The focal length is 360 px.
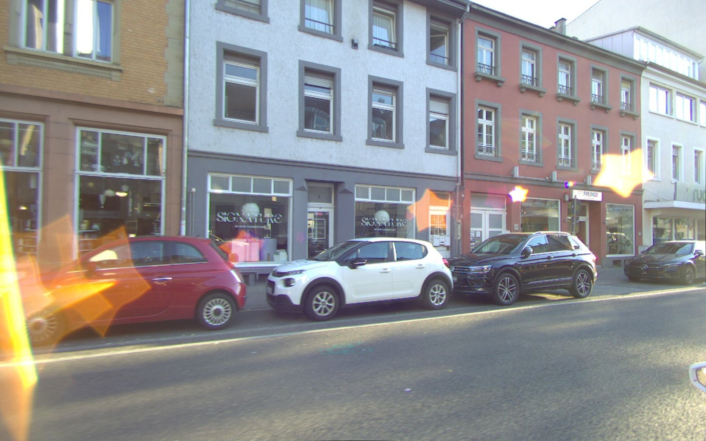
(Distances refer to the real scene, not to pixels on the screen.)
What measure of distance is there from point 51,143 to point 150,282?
543cm

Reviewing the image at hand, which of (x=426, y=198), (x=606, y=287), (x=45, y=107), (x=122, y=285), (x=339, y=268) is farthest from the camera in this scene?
(x=426, y=198)

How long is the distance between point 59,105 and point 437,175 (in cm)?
1088

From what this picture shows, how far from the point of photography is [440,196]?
14.2 m

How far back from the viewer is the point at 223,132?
9.94 m

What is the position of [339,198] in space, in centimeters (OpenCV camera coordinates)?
(-52, -76, 1158)

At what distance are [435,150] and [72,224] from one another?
1090cm

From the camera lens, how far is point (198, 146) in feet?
31.6

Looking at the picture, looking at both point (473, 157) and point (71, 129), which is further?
point (473, 157)

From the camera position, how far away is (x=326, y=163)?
36.6 feet

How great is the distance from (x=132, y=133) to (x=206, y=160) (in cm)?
185

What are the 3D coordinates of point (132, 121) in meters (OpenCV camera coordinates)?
(-5.54, -2.43, 9.00)

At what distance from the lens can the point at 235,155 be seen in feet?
32.9

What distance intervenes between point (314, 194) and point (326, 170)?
94 centimetres

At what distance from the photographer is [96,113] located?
867 centimetres

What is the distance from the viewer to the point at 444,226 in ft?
44.1

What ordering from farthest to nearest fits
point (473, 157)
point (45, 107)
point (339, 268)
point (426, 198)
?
point (473, 157), point (426, 198), point (45, 107), point (339, 268)

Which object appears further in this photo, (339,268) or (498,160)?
(498,160)

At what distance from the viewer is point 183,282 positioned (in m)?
5.70

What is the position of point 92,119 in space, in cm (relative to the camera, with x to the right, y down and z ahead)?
(-628, -238, 866)

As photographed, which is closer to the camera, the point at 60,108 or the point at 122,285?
the point at 122,285

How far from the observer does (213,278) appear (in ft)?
19.3

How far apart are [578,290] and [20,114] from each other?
13.9 m
